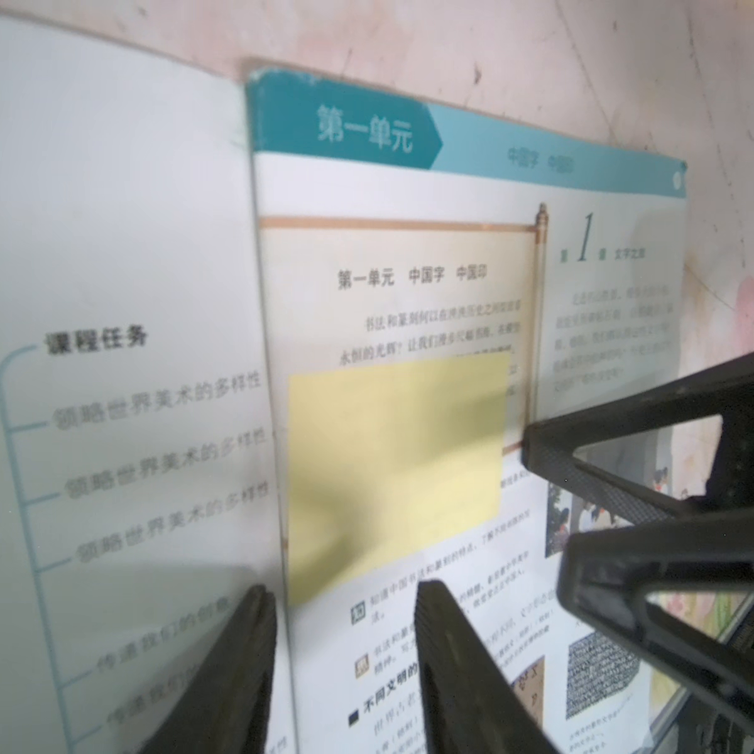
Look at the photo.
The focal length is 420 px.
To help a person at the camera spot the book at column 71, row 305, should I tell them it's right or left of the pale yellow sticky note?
Left
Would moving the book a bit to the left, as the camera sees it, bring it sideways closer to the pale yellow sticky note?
No
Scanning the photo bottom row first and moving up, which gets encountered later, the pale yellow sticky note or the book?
The book
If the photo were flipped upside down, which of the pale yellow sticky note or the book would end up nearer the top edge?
The pale yellow sticky note
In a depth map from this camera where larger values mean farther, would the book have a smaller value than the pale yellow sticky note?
Yes
